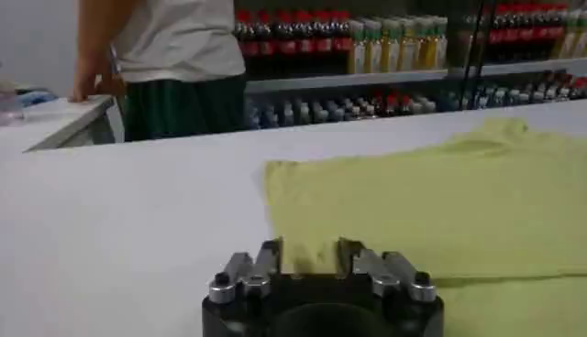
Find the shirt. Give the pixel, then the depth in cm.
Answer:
(440, 201), 31.1 cm

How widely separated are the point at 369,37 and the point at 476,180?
101.9cm

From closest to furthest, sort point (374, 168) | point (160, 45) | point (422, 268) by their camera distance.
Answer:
point (422, 268) → point (374, 168) → point (160, 45)

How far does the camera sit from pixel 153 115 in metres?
0.752

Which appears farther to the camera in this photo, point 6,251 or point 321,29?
point 321,29

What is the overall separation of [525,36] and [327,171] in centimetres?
145.2

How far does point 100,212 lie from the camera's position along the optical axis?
0.317 m

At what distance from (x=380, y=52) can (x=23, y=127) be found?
3.783 feet

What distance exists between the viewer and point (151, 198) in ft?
1.114

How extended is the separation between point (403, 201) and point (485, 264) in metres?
0.096

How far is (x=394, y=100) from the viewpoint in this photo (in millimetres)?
1318

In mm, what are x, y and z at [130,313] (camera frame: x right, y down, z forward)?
(-113, 98, 208)

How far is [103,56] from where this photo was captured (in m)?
0.727

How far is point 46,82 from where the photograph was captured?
156.6 cm

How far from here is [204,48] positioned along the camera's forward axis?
0.717 m

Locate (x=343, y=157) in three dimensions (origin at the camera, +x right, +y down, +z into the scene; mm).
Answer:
(67, -21, 412)

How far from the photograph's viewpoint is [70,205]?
332mm

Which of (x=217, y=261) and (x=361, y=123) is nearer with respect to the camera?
(x=217, y=261)
